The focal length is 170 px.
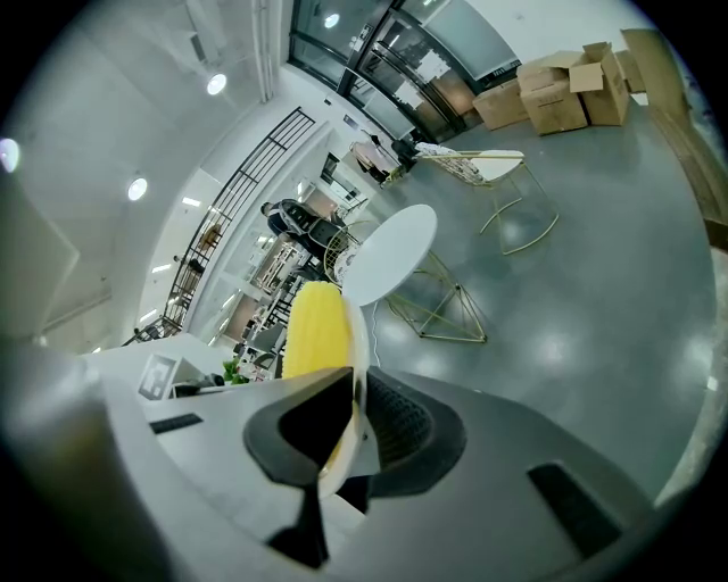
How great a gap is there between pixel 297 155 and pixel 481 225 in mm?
5343

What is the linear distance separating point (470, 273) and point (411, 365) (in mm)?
726

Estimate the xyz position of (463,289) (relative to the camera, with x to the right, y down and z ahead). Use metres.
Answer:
(0.659, 0.018, 1.019)

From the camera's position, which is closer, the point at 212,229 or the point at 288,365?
the point at 288,365

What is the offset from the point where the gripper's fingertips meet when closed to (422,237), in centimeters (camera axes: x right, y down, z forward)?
(19.7, -20.9, 40.4)

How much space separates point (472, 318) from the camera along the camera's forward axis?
0.87 m

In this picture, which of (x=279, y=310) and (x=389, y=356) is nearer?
(x=389, y=356)

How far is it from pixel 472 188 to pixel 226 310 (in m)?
6.35

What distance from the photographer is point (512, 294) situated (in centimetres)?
74.2

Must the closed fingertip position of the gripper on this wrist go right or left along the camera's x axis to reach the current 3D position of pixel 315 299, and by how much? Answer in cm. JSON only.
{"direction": "left", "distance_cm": 3.0}

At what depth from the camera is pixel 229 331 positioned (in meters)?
4.63

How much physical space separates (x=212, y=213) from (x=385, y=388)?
6056mm

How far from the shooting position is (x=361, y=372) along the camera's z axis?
0.11 meters

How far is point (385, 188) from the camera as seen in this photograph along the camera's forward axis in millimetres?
4414

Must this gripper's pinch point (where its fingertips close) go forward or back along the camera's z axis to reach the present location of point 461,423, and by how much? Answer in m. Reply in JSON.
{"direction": "back", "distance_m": 0.059}

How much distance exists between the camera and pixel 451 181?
75.36 inches

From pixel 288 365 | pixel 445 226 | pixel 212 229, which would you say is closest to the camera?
pixel 288 365

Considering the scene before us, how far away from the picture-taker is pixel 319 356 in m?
0.12

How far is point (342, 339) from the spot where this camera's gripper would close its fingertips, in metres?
0.02

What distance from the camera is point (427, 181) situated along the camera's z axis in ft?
8.20

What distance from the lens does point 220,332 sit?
447.0 cm

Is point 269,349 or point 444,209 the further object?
point 269,349

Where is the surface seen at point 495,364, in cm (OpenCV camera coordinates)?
(62.9, 36.8, 64.9)

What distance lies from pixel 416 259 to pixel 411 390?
43.5cm

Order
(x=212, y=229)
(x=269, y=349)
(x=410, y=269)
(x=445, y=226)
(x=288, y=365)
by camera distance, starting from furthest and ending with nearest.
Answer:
(x=212, y=229) > (x=269, y=349) > (x=445, y=226) > (x=410, y=269) > (x=288, y=365)

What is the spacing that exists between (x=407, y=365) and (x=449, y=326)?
1.208 feet

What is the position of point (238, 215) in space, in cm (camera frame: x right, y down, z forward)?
(-342.3, -197.2, 395.6)
